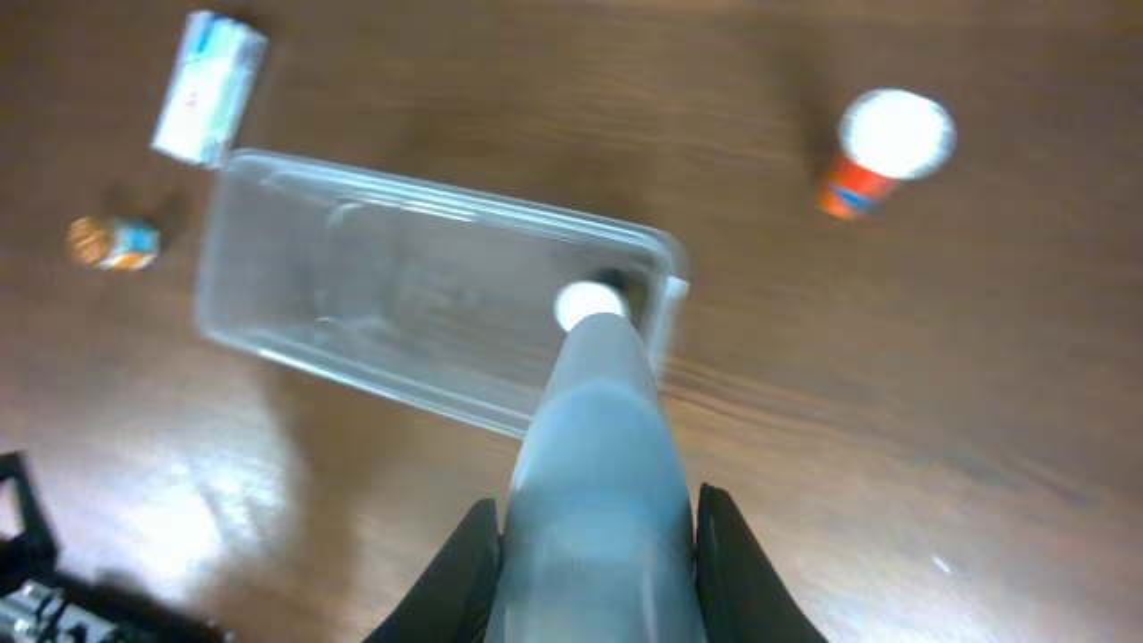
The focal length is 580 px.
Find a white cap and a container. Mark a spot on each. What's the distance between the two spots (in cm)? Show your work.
White cap: at (899, 131), depth ≈ 24.5 cm
Container: at (383, 277), depth ≈ 47.3 cm
Offset across the image ≈ 29.5 cm
Depth offset = 47.3 - 24.5 = 22.8 cm
Distance = √(offset across the image² + depth offset²) = √(29.5² + 22.8²) = 37.3 cm
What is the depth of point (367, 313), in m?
0.478
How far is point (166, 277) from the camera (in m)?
0.538
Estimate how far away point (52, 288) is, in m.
0.581
